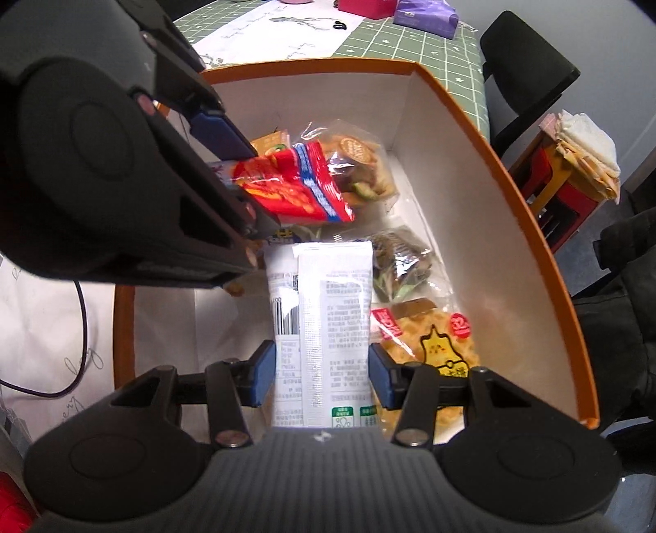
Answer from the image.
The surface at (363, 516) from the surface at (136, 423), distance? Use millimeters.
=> 51 mm
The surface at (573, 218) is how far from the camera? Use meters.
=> 0.735 m
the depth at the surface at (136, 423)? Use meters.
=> 0.053 m
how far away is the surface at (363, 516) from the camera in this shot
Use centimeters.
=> 3.6 cm
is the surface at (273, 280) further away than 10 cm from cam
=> Yes
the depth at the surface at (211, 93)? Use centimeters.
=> 11.5 cm
